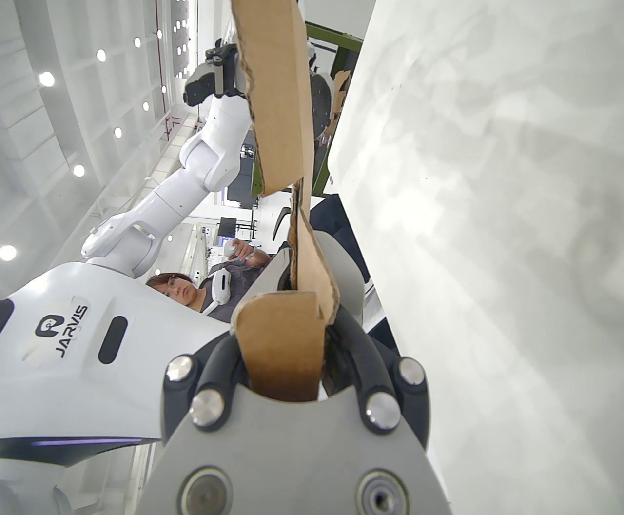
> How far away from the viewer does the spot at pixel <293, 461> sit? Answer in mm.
49 millimeters
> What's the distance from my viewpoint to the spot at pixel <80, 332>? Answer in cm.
29.6 centimeters
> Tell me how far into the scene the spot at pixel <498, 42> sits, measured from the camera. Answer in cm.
19.5 centimeters
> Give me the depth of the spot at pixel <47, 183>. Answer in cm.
368.1 centimeters
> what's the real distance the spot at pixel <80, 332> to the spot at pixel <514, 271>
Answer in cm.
49.9 centimeters
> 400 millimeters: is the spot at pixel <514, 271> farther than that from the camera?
No
